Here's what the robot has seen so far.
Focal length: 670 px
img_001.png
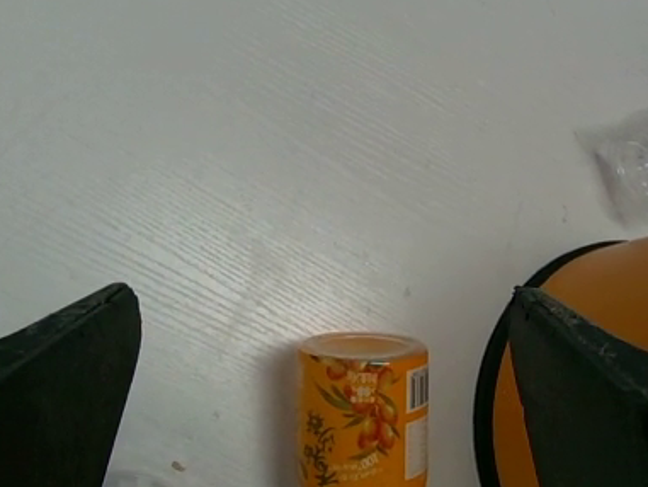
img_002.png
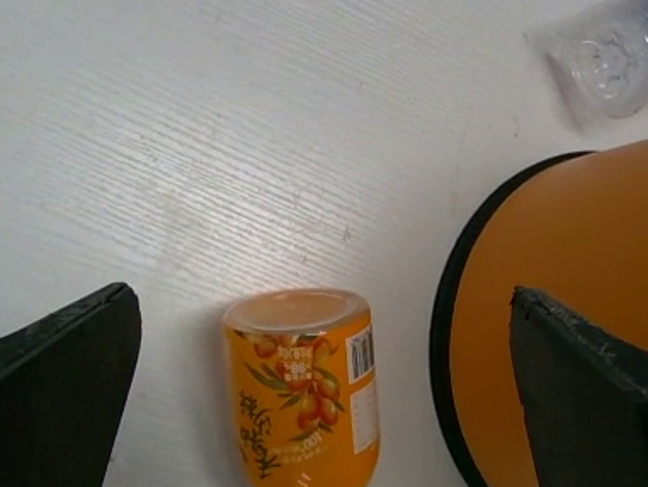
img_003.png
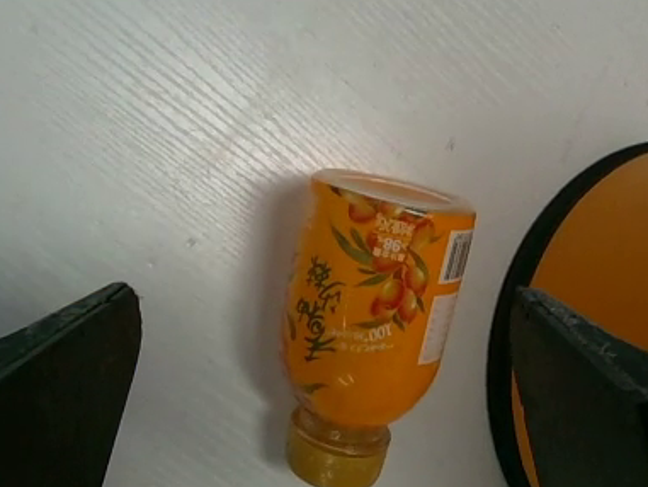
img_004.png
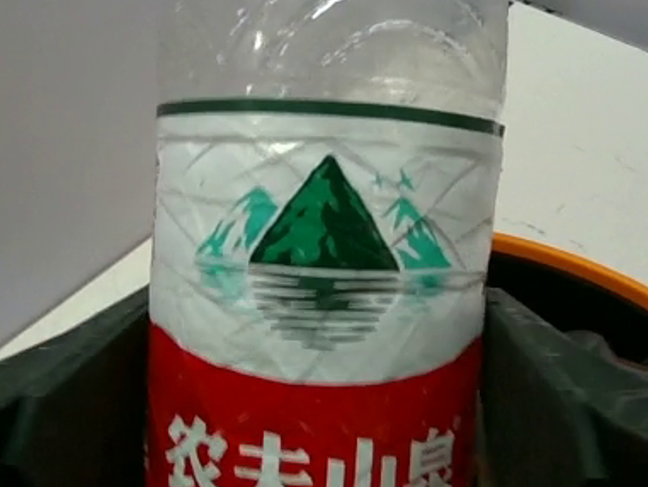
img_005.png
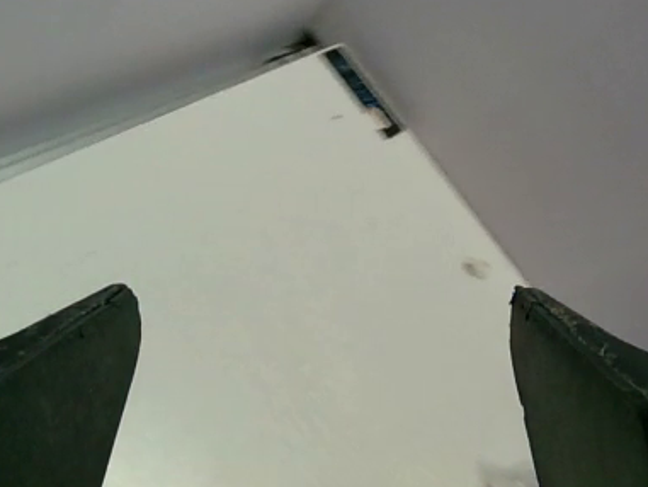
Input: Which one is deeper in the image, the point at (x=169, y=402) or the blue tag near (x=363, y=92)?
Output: The blue tag near (x=363, y=92).
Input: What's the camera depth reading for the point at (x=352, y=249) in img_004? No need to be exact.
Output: 4 inches.
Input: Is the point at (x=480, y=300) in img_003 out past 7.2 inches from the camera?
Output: Yes.
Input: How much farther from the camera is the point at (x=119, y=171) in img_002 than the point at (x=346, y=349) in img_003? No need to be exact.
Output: 3 inches.
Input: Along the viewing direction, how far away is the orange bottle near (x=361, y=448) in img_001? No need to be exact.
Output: 11 inches.
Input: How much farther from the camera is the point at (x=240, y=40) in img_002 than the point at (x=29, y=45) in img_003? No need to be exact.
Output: 3 inches.
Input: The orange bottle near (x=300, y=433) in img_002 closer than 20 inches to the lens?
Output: Yes.
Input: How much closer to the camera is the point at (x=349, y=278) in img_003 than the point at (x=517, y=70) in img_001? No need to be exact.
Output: 8 inches.
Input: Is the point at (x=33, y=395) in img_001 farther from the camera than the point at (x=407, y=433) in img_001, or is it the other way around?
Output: The point at (x=407, y=433) in img_001.
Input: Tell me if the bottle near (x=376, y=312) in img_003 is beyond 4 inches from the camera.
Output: Yes.
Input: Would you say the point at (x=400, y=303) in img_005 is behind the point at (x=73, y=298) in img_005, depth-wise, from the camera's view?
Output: Yes.
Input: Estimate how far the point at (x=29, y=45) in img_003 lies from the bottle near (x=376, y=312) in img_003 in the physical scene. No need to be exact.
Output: 6 inches.
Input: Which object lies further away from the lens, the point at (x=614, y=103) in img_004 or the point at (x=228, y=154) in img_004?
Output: The point at (x=614, y=103) in img_004.
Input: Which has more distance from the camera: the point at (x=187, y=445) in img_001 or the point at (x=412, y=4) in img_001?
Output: The point at (x=412, y=4) in img_001.
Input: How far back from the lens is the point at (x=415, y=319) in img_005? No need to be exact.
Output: 23 inches.
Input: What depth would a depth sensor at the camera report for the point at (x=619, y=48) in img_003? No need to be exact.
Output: 13 inches.
